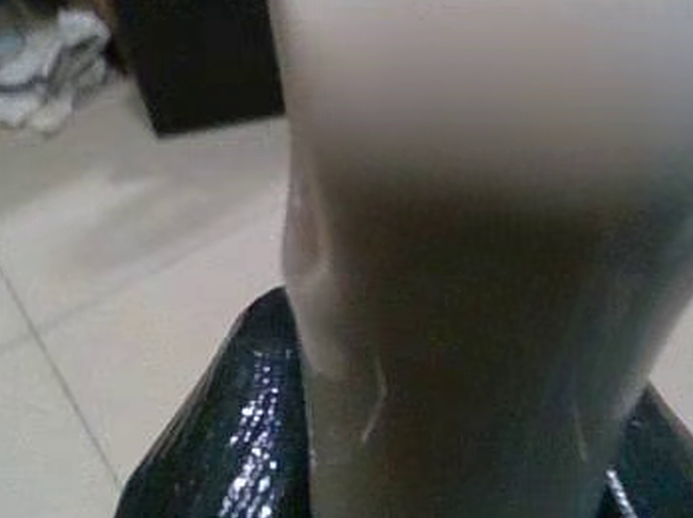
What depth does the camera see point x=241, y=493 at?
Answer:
56 mm
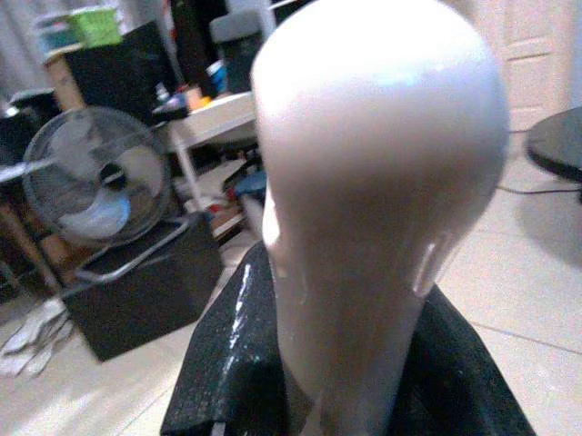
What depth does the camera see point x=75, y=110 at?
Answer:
1053 mm
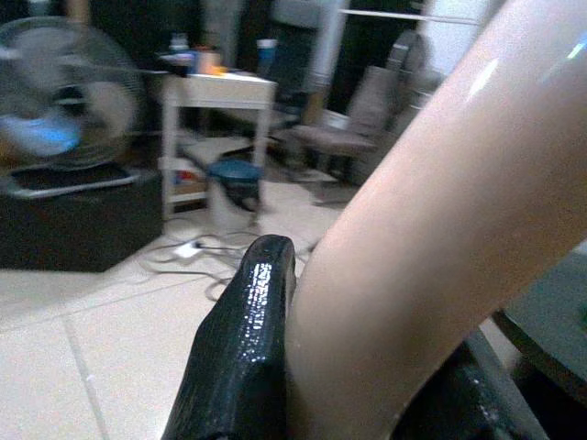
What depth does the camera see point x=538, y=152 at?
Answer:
49 mm
